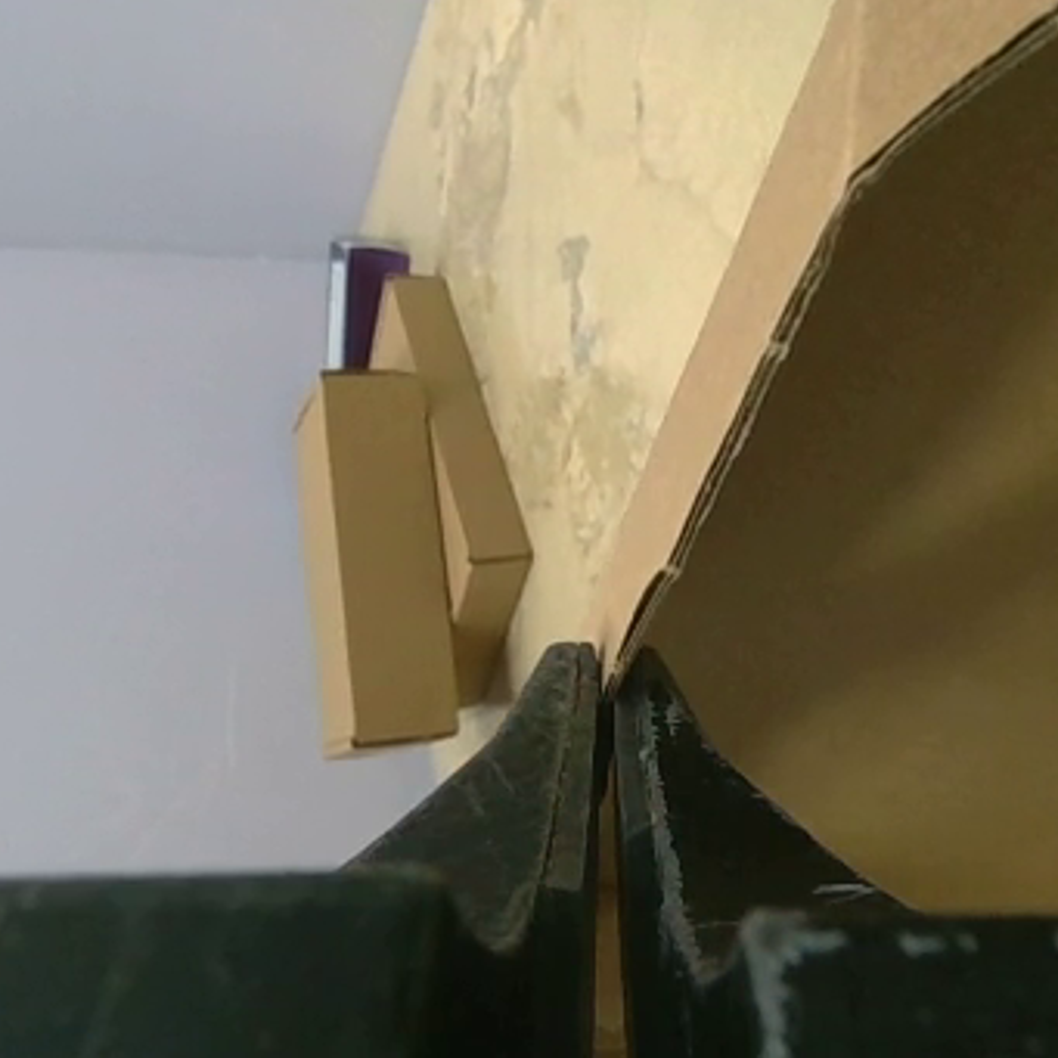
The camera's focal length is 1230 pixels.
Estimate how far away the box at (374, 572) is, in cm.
58.7
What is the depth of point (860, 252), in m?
0.106
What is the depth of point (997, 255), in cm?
11.1
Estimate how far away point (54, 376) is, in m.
0.801
